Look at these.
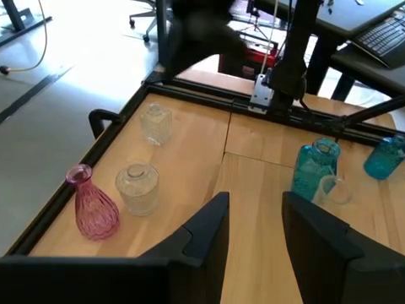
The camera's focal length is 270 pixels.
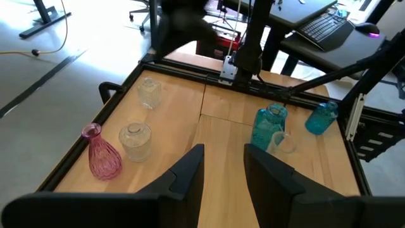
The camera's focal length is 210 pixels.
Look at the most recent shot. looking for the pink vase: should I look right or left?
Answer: left
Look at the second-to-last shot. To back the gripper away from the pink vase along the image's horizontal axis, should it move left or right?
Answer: right
